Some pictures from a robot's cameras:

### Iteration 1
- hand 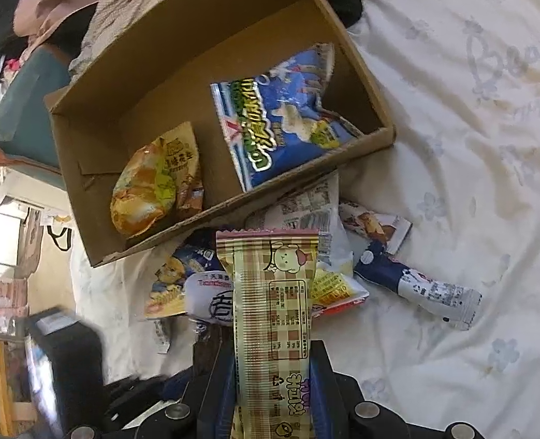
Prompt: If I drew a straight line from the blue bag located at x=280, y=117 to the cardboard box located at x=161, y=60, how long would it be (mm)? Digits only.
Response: 165

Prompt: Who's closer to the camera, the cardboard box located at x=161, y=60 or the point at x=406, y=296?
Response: point at x=406, y=296

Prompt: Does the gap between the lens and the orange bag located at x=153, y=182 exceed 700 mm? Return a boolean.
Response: false


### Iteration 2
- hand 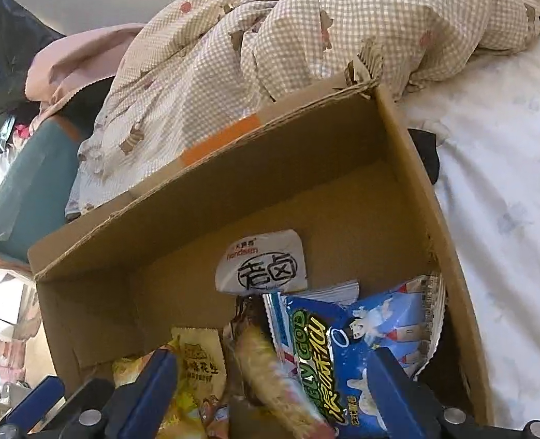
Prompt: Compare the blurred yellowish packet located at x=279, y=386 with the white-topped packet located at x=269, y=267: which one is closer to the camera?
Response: blurred yellowish packet

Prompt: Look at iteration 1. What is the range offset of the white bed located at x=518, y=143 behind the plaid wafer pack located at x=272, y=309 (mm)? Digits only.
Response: 71

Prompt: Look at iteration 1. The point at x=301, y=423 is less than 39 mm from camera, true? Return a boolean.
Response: false

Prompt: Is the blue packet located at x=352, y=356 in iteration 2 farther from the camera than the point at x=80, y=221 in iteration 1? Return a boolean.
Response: false

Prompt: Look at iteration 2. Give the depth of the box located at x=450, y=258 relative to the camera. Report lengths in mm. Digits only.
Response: 105

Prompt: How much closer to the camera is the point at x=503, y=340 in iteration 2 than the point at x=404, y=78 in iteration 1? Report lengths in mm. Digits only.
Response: 91

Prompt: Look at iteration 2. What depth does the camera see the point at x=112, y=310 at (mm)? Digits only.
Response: 270

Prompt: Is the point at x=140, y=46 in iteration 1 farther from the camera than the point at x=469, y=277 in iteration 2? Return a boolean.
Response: true

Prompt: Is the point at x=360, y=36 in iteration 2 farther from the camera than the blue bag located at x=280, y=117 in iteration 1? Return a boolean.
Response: true

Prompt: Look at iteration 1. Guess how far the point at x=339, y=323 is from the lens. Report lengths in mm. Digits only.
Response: 218

